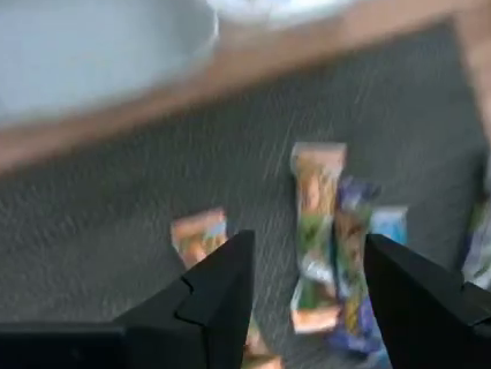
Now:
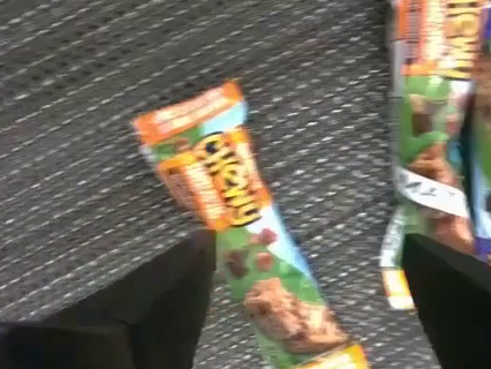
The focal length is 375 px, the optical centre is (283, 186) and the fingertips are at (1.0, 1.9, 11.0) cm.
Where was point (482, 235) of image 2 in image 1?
[340, 294]
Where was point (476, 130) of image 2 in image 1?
[337, 240]
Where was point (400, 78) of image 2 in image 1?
[300, 214]
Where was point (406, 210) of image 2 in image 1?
[302, 279]
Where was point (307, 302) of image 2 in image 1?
[251, 329]
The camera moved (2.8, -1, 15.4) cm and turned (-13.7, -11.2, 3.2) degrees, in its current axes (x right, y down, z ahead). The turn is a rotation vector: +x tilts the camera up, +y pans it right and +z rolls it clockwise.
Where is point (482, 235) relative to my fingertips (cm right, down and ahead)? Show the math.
In image 1: (340, 294)
Lens distortion: small
Without the rotation = (340, 294) rotated by (13.7, 11.2, -3.2) degrees = (418, 199)
Parallax in x = 418 - 482 = -64 px
Pixels from centre = 418 - 283 = 135 px
Depth = (focal length * move right - pixels from centre * move ahead) / parallax = (375 * 2.8 - 135 * 15.4) / (-64) = (1050 - 2079) / (-64) = -1029 / (-64) = 16.1 cm
Right of the camera = (x - centre x) * depth / focal length = (482 - 283) * 16.1 / 375 = 8.5 cm
Down from the camera = (y - centre y) * depth / focal length = (235 - 186) * 16.1 / 375 = 2.1 cm
From the fingertips = (right, down, depth) - fingertips = (8.5, 2.1, 16.1) - (1.0, 1.9, 11.0) = (7.5, 0.2, 5.1) cm
Between the fingers? no
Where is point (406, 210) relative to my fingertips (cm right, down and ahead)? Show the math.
In image 1: (302, 279)
Lens distortion: small
Without the rotation = (302, 279) rotated by (13.7, 11.2, -3.2) degrees = (379, 185)
Parallax in x = 379 - 406 = -27 px
Pixels from centre = 379 - 283 = 96 px
Depth = (focal length * move right - pixels from centre * move ahead) / parallax = (375 * 2.8 - 96 * 15.4) / (-27) = (1050 - 1478.4) / (-27) = -428.4 / (-27) = 15.9 cm
Right of the camera = (x - centre x) * depth / focal length = (406 - 283) * 15.9 / 375 = 5.2 cm
Down from the camera = (y - centre y) * depth / focal length = (210 - 186) * 15.9 / 375 = 1.0 cm
From the fingertips = (right, down, depth) - fingertips = (5.2, 1.0, 15.9) - (1.0, 1.9, 11.0) = (4.2, -0.9, 4.9) cm
Between the fingers? no
